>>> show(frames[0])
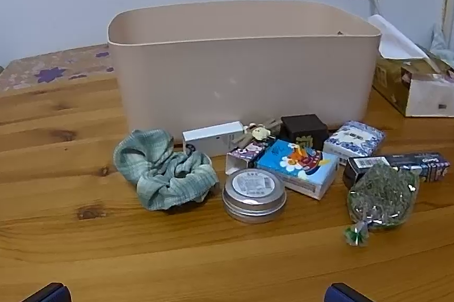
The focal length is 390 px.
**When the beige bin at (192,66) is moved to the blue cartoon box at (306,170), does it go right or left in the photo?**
Right.

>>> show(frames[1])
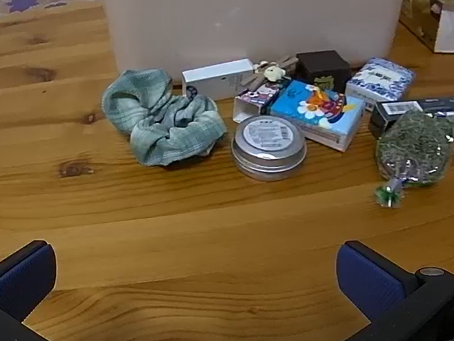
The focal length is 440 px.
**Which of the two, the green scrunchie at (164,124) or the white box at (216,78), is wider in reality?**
The green scrunchie.

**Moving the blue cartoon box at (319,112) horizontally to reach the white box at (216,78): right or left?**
Left.

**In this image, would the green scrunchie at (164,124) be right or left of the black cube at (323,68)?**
Left.

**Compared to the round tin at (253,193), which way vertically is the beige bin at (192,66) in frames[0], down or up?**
Up.

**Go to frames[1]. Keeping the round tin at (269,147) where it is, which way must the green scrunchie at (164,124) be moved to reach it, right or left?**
Right.

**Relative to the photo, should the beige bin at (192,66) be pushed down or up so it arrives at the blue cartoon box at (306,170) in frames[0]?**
Down.

